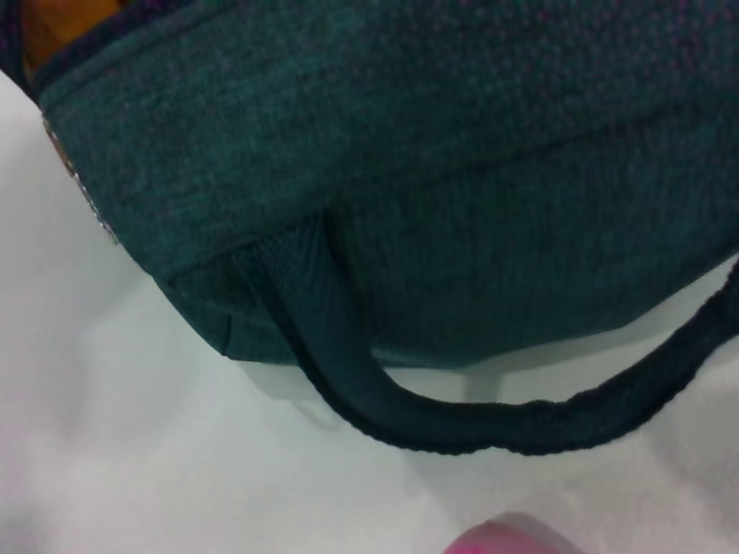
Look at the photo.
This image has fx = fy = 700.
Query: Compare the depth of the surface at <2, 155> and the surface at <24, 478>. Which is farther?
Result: the surface at <2, 155>
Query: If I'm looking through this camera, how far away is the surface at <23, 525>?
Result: roughly 0.283m
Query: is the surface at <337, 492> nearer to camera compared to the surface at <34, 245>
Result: yes
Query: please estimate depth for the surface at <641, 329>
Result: roughly 0.282m
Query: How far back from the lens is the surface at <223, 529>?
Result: roughly 0.273m
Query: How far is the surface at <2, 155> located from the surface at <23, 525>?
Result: roughly 0.191m
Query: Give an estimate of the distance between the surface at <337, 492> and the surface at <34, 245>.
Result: roughly 0.191m
